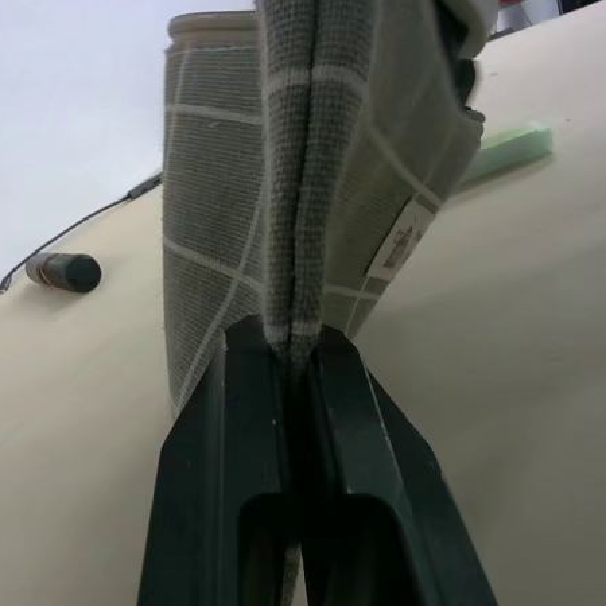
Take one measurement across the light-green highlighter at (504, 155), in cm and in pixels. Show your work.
Physical span ≈ 2.2 cm
Edges: (496, 134), (510, 170)
Span in pixels = √((510 − 496)² + (170 − 134)²) = 39 px
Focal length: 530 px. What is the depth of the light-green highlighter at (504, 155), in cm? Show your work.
Depth = focal length × physical span ÷ span in pixels = 530 × 2.2 ÷ 39 = 29.9 cm
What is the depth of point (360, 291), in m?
0.141
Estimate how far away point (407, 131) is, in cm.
12.2
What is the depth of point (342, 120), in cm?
6.9
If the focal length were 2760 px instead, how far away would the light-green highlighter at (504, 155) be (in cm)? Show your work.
Depth = focal length × physical span ÷ span in pixels = 2760 × 2.2 ÷ 39 = 155.7 cm
